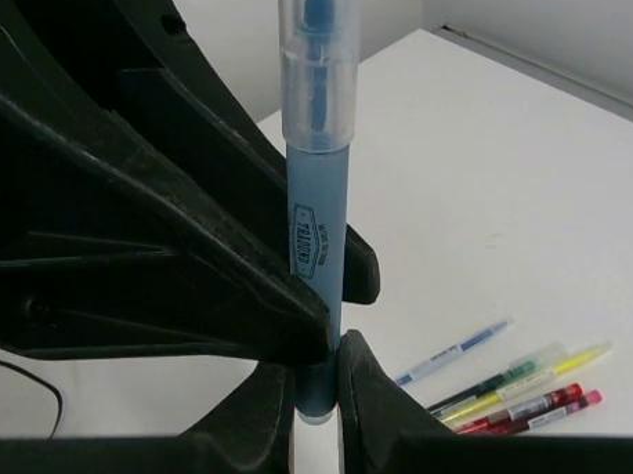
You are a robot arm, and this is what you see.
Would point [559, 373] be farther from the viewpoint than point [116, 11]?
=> yep
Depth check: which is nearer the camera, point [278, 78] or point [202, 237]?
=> point [202, 237]
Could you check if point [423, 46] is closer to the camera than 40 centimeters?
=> nope
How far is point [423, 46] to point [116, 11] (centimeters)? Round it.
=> 70
